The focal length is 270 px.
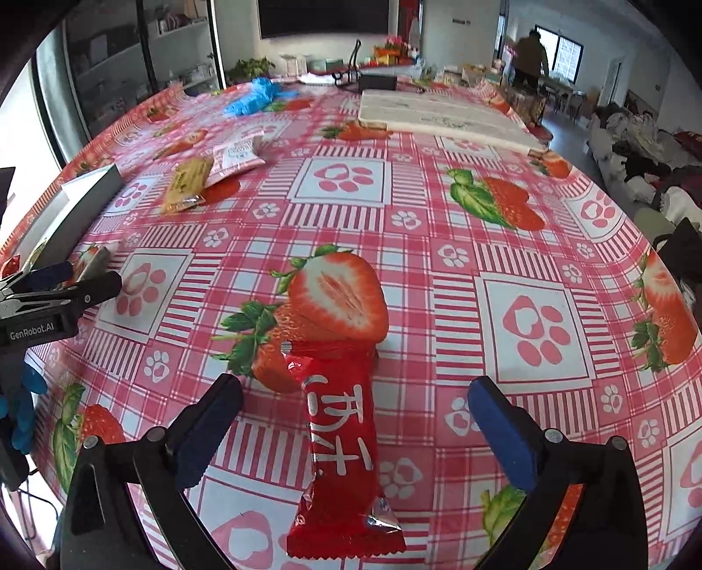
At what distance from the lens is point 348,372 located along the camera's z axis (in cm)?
10.0

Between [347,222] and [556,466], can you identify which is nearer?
[556,466]

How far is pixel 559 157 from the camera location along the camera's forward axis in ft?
0.779

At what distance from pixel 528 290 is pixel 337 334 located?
0.117m

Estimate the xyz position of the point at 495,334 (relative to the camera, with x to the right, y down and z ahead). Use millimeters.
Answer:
(73, 18, 126)

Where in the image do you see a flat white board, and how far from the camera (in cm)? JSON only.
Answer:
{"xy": [439, 113], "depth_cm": 28.8}

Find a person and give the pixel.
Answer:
(531,52)

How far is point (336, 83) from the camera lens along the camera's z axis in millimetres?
402

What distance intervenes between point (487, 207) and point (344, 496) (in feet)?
0.676

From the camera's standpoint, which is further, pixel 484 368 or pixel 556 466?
pixel 484 368

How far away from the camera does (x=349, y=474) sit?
0.249 ft

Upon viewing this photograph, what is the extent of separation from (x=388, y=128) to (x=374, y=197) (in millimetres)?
144

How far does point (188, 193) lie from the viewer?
0.178 m

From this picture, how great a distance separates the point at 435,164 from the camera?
0.717 ft

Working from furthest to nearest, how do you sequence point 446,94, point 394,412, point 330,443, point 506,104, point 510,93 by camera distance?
point 510,93 → point 446,94 → point 506,104 → point 394,412 → point 330,443

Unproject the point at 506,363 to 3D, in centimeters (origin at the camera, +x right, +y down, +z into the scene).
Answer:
(7.6, 3.1, 11.6)

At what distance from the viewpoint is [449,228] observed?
16.8 centimetres

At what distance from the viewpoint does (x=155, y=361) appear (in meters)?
0.115

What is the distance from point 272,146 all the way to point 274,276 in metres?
0.183
